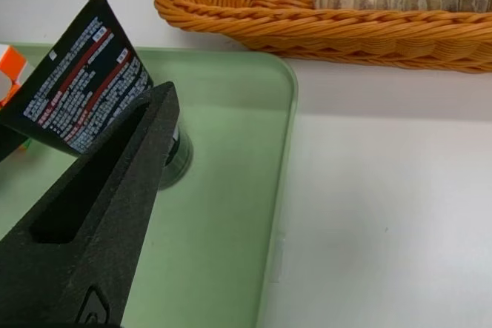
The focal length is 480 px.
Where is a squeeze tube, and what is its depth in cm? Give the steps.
Location: (82, 80)
Endpoints: (41, 141), (126, 35)
Span in the image = √((126 − 41)² + (141 − 35)²) = 136 px
True span ≈ 6.8 cm
Distance from the camera = focal length × true span / span in the image = 480 × 6.8 / 136 = 24.0 cm
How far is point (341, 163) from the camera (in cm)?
32.5
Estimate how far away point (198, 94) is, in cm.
35.6
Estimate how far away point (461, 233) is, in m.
0.29
